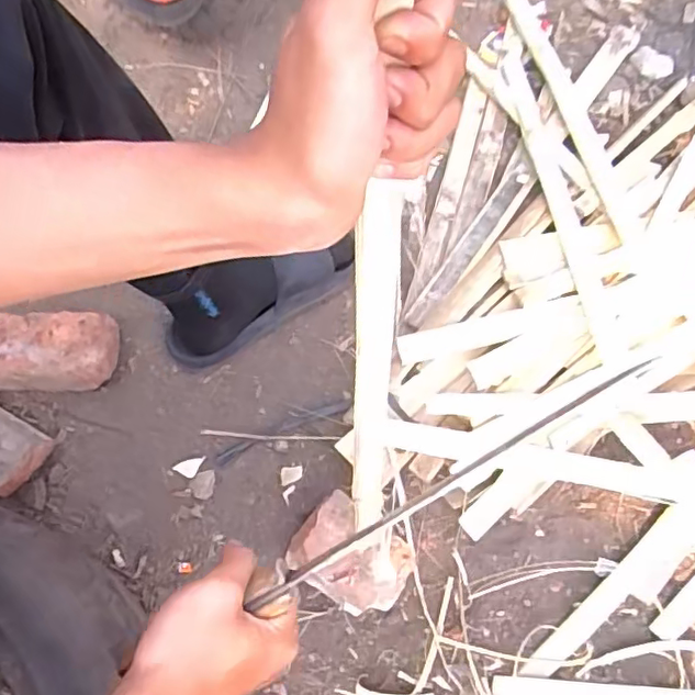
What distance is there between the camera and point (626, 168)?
0.896m

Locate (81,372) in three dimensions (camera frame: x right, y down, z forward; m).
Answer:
(-0.309, 0.031, 0.748)

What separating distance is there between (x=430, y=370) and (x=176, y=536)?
34.4 cm

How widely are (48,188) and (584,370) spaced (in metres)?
0.631

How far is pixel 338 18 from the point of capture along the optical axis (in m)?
0.226

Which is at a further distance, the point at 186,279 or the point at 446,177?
the point at 446,177

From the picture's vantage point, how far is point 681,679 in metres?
0.643

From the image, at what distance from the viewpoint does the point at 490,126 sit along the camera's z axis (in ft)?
3.066

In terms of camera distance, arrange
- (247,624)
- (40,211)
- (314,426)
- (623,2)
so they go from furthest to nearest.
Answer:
(623,2), (314,426), (247,624), (40,211)

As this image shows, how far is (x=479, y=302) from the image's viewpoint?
30.32 inches

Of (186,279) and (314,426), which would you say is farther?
(314,426)

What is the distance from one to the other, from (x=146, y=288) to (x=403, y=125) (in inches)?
17.78

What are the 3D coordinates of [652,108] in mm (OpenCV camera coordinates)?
(437, -340, 963)

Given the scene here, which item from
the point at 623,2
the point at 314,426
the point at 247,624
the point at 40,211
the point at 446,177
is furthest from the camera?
the point at 623,2

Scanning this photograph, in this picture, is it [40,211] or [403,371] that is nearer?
[40,211]

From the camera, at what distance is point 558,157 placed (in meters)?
0.883

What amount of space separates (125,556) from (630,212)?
2.448ft

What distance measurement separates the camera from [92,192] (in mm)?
253

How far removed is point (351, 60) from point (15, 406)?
697 mm

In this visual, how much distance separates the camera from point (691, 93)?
0.969 metres

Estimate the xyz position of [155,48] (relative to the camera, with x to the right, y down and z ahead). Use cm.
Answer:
(-30.2, -46.6, 105.4)

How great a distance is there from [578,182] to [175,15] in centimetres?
61.1

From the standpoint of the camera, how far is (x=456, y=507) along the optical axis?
28.27 inches
